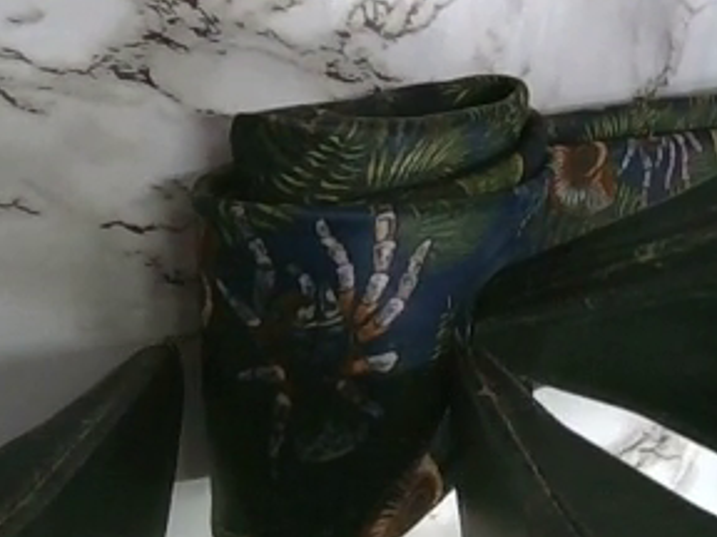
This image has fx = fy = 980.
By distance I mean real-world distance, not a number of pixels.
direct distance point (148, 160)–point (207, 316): 2.5cm.
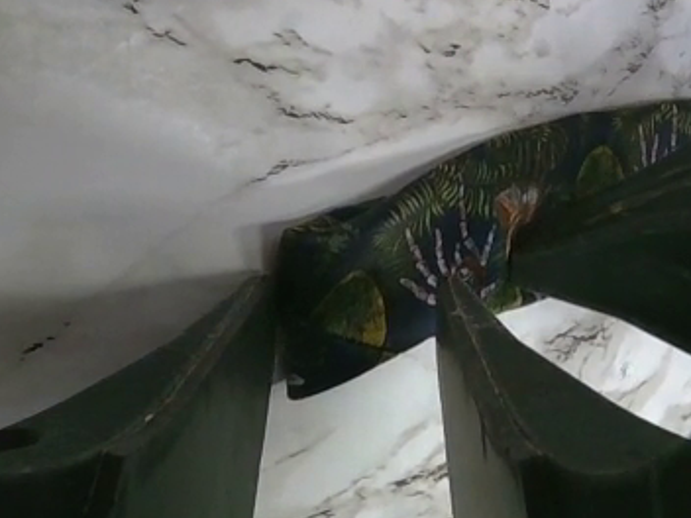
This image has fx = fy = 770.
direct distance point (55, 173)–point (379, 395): 9.4cm.
